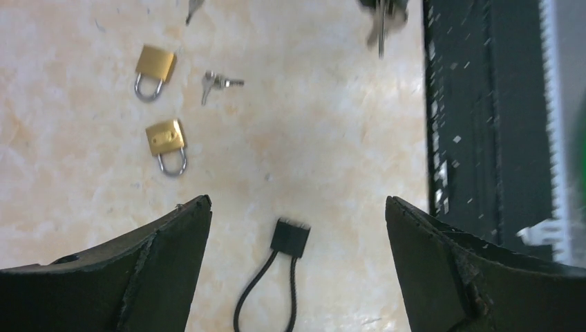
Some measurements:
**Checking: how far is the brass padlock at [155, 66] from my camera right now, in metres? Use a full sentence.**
The distance from the camera to the brass padlock at [155, 66] is 0.32 m.

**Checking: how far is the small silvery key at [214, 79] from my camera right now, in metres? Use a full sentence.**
The distance from the camera to the small silvery key at [214, 79] is 0.32 m.

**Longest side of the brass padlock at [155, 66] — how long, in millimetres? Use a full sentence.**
Physically, the brass padlock at [155, 66] is about 59 mm in length.

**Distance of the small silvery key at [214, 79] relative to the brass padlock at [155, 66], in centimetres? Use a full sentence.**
distance from the brass padlock at [155, 66] to the small silvery key at [214, 79] is roughly 6 cm

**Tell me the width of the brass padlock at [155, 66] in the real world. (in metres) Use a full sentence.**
From the image, the width of the brass padlock at [155, 66] is estimated at 0.04 m.

